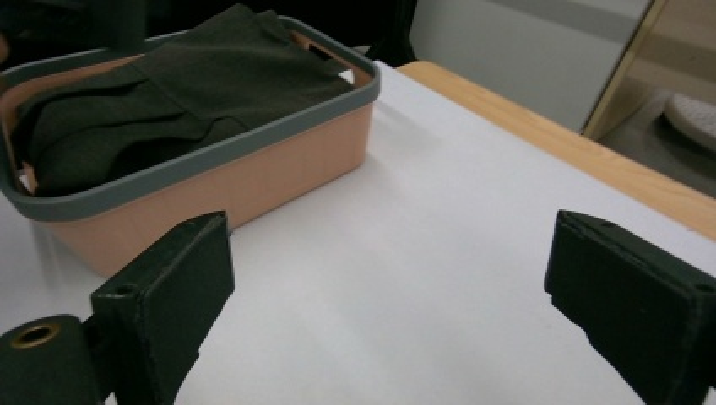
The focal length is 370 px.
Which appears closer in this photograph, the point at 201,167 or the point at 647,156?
the point at 201,167

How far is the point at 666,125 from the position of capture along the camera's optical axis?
1.541 meters

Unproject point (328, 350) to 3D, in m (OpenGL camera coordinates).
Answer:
(-0.018, -0.092, -0.228)

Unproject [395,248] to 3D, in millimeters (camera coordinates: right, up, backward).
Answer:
(30, -37, -286)

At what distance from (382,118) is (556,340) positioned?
278 mm

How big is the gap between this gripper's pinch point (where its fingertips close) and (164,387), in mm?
70

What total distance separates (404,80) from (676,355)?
1.521 ft

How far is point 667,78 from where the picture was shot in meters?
1.104

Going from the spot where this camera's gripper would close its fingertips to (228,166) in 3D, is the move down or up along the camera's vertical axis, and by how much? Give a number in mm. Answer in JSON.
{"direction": "up", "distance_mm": 31}

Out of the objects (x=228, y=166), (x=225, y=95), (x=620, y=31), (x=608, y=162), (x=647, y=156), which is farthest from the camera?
(x=647, y=156)

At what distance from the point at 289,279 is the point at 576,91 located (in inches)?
54.14

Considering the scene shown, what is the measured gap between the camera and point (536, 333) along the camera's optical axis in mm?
239

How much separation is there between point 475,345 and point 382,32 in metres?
1.380

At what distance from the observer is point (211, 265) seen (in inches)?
3.32

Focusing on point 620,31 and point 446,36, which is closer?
point 620,31

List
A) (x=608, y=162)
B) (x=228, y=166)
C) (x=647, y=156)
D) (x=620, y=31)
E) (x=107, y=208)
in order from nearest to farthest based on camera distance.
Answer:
(x=107, y=208)
(x=228, y=166)
(x=608, y=162)
(x=620, y=31)
(x=647, y=156)

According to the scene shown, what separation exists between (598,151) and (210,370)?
1.465 feet

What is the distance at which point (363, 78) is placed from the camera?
0.328 meters

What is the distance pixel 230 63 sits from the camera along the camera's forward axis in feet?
1.054

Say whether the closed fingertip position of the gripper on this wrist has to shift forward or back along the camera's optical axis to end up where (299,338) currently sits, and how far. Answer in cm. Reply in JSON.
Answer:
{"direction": "forward", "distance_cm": 12.1}

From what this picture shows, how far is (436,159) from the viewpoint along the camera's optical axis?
369 mm

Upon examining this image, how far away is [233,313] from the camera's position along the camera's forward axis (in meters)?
0.244

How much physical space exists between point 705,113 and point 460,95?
5.004 ft

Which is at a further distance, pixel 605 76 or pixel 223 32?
pixel 605 76

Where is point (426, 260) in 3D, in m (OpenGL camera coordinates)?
(0.052, -0.045, -0.279)

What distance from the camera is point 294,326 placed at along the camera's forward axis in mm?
238

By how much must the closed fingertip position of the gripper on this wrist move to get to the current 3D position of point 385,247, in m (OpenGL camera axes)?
(0.013, -0.029, -0.175)
